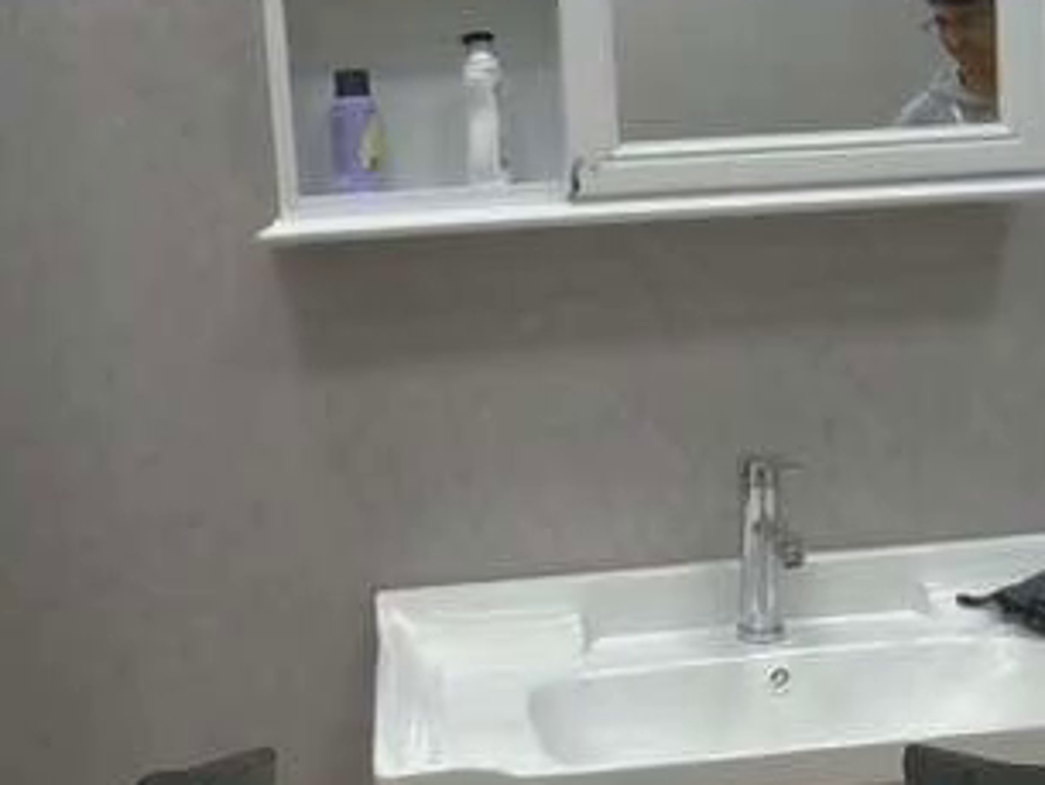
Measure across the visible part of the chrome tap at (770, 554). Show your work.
Physical size ≈ 19.2 cm
Opposite edges: (769, 643), (773, 458)
Size in pixels = √((773 - 769)² + (643 - 458)²) = 185 px
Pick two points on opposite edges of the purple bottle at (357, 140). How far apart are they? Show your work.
Physical size ≈ 11.4 cm
Opposite edges: (354, 69), (360, 189)
Size in pixels = √((360 - 354)² + (189 - 69)²) = 120 px
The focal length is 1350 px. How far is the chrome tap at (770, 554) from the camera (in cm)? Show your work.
Distance = focal length · physical size / size in pixels = 1350 · 19.2 / 185 = 140.1 cm
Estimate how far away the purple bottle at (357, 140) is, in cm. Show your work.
Distance = focal length · physical size / size in pixels = 1350 · 11.4 / 120 = 128.2 cm
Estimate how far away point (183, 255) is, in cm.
134.5
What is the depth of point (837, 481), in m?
1.437
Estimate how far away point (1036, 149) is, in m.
1.297
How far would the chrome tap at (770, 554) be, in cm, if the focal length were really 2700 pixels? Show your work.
Distance = focal length · physical size / size in pixels = 2700 · 19.2 / 185 = 280.2 cm
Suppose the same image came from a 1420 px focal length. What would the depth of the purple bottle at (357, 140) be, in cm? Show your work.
Distance = focal length · physical size / size in pixels = 1420 · 11.4 / 120 = 134.9 cm
